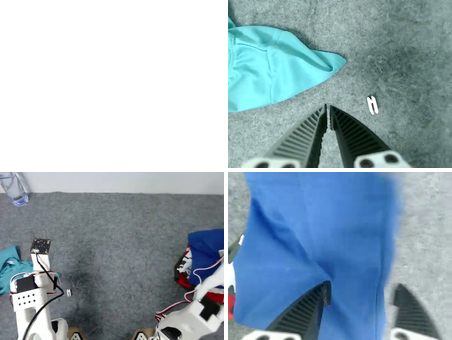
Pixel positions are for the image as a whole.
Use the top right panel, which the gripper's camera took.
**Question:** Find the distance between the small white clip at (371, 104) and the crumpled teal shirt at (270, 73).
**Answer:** Approximately 123 millimeters.

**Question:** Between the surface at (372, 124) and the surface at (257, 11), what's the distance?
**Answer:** Approximately 192 millimeters.

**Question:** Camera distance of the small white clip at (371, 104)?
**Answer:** Approximately 185 millimeters.

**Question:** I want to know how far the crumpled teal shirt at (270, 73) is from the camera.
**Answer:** Approximately 182 millimeters.

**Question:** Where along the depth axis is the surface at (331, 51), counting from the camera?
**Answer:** Approximately 185 millimeters.

